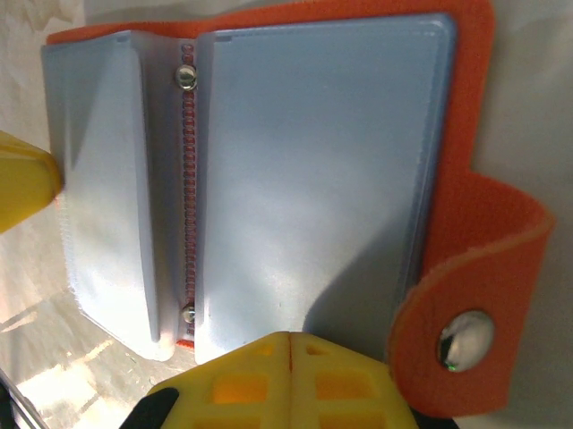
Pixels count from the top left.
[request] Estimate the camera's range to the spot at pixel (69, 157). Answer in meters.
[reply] Roughly 0.115m.
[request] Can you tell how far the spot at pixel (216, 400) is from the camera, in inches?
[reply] Estimated at 2.7in.
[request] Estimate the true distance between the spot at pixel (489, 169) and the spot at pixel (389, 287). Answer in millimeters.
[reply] Roughly 29mm.
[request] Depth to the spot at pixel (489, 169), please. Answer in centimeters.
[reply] Approximately 6.4cm.
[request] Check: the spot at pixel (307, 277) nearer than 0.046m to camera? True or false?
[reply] false
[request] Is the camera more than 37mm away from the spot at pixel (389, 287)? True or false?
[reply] true
